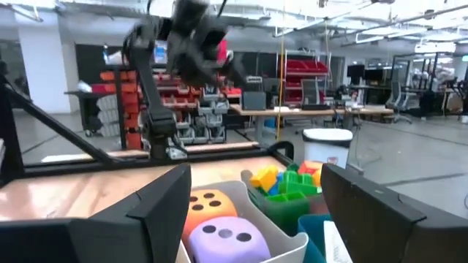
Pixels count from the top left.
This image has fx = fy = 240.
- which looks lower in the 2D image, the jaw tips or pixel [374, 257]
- Pixel [374, 257].
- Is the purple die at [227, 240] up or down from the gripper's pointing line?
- Down.
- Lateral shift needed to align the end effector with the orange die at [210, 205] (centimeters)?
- Left: 4.8 cm.
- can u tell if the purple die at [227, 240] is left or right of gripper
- Left.
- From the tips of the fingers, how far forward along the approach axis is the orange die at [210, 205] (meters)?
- 0.186 m.
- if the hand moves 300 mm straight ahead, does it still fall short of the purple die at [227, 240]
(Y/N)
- N.
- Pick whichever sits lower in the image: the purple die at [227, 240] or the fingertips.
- The purple die at [227, 240].
